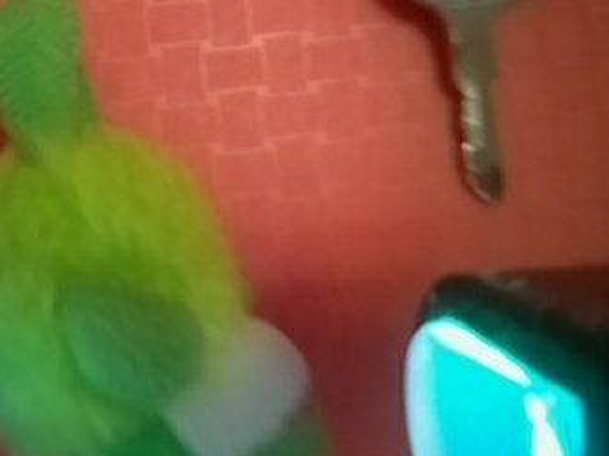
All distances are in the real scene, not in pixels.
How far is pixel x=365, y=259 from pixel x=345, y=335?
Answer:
13 mm.
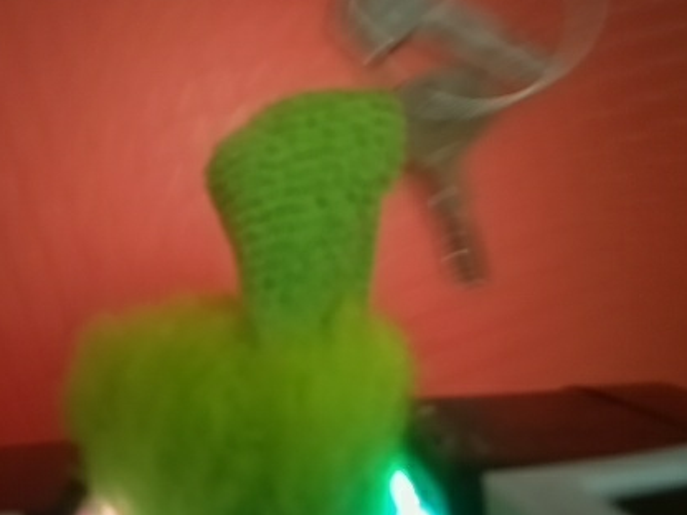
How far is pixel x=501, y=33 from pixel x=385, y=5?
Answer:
32 mm.
